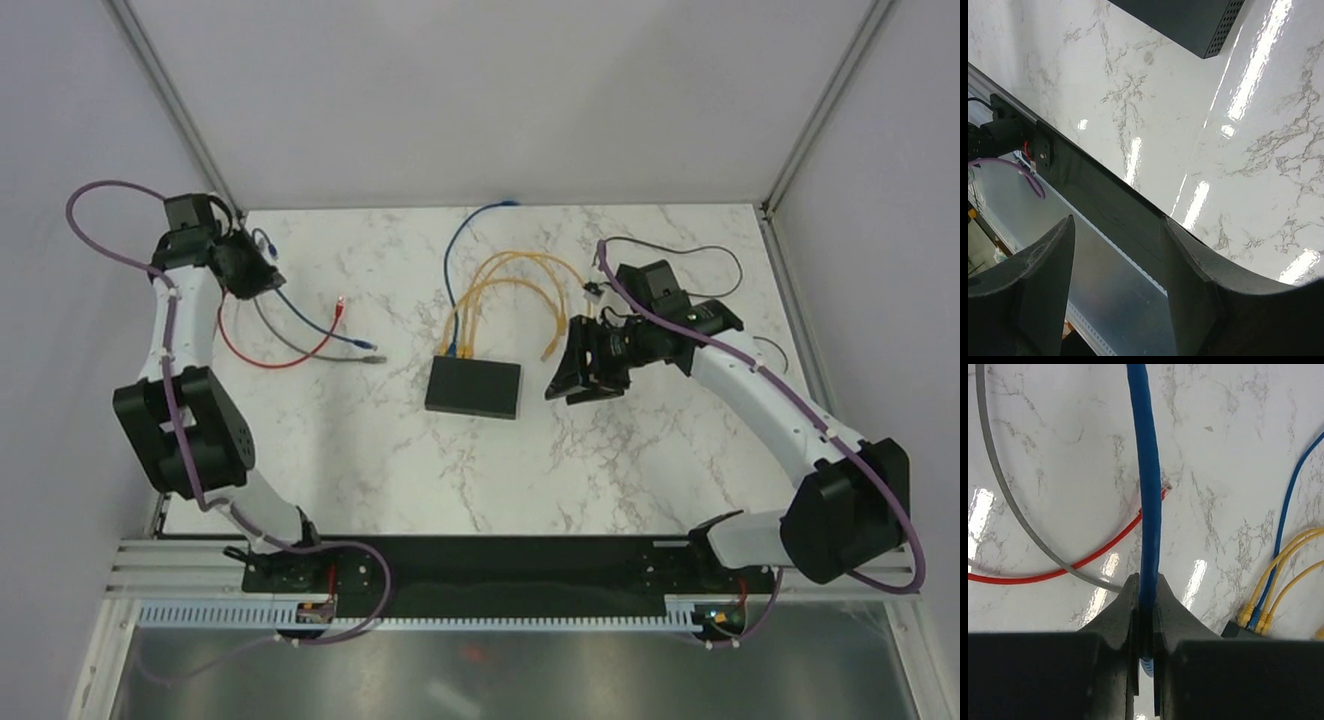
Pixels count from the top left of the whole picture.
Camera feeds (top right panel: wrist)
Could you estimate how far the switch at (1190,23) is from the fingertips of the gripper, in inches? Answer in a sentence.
Distance from the claw tips to the switch at (1190,23) is estimated at 6.9 in.

